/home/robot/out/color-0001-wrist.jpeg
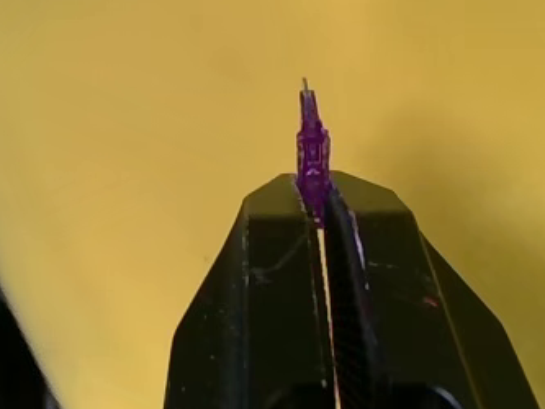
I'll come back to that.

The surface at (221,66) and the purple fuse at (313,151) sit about 2 inches from each other.
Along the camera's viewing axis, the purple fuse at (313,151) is 4 inches out.
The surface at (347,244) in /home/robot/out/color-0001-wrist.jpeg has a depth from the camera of 3 inches.
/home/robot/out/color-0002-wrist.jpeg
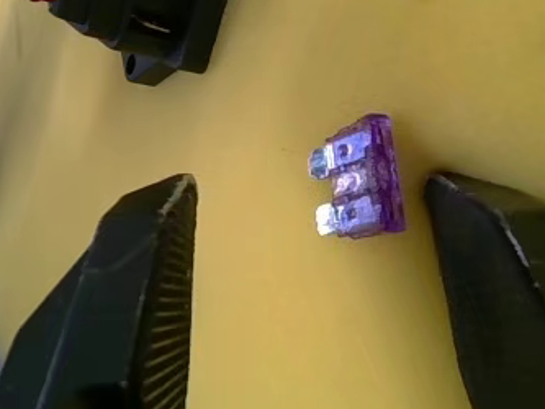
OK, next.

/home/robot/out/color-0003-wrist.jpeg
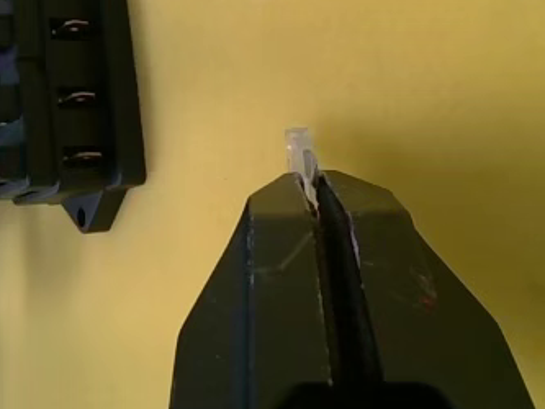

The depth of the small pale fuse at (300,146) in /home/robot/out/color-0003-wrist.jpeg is 4 inches.
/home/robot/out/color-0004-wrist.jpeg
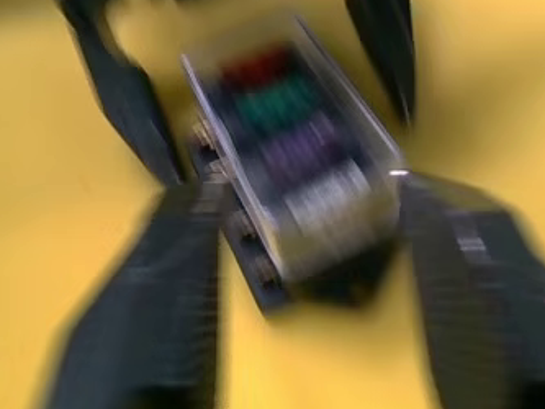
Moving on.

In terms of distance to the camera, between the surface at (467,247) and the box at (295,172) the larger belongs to the box at (295,172).
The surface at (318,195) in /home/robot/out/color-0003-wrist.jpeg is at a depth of 4 inches.
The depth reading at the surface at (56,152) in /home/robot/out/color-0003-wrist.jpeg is 6 inches.
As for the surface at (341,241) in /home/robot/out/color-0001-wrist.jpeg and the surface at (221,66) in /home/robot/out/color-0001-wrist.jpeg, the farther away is the surface at (221,66) in /home/robot/out/color-0001-wrist.jpeg.
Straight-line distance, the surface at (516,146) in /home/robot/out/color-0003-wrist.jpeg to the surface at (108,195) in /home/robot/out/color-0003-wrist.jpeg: 4 inches.
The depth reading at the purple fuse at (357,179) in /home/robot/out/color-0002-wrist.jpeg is 4 inches.
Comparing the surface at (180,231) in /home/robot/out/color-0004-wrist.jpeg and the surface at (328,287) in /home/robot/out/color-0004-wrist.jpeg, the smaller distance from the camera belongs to the surface at (180,231) in /home/robot/out/color-0004-wrist.jpeg.
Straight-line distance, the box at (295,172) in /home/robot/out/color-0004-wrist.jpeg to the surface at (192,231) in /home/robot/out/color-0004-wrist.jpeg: 4 inches.
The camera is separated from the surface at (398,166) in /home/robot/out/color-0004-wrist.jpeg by 7 inches.
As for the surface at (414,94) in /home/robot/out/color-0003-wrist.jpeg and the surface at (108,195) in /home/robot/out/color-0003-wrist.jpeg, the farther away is the surface at (108,195) in /home/robot/out/color-0003-wrist.jpeg.
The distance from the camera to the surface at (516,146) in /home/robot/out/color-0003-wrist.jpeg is 4 inches.
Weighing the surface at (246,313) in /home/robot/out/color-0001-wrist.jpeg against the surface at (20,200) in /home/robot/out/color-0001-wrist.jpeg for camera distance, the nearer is the surface at (246,313) in /home/robot/out/color-0001-wrist.jpeg.
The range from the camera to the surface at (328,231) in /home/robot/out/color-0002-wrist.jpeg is 4 inches.
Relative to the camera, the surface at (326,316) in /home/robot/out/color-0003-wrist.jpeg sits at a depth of 3 inches.
